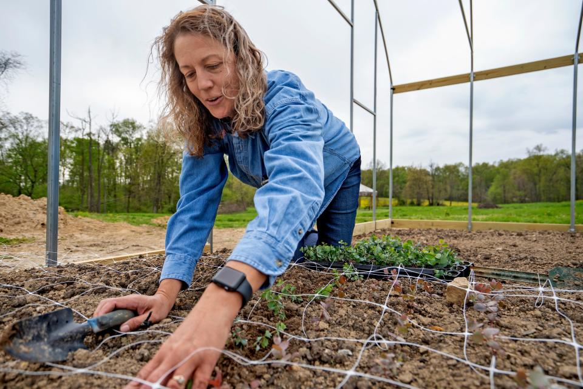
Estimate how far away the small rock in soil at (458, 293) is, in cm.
121.3
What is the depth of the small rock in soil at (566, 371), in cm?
70.4
